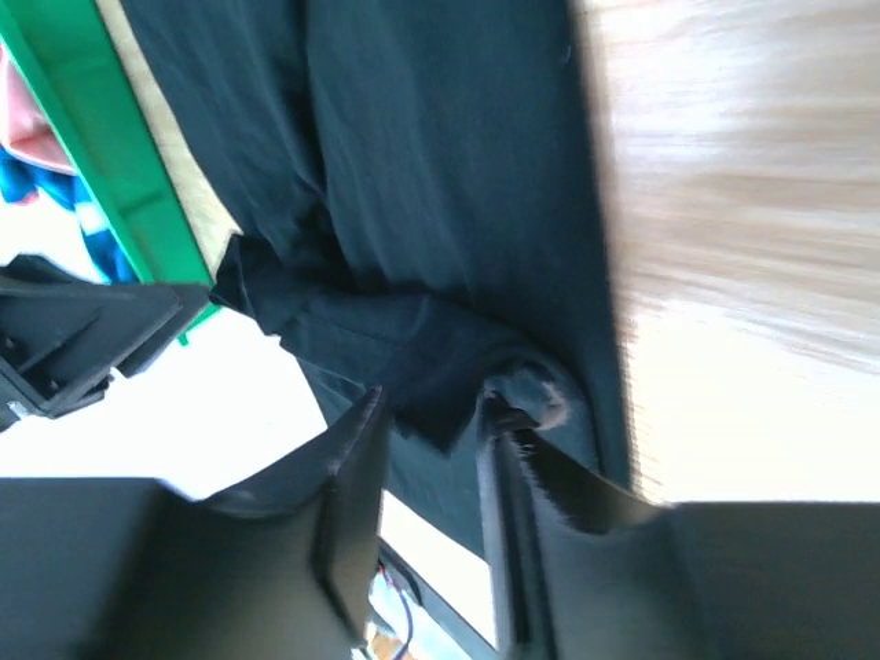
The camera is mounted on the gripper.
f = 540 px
Operator check: the black cloth at pixel (392, 147) left or right of TCP?
a) left b) right
a) left
how much further forward from the fingertips to the black cloth at pixel (392, 147)
a) 8 centimetres b) 4 centimetres
a) 8 centimetres
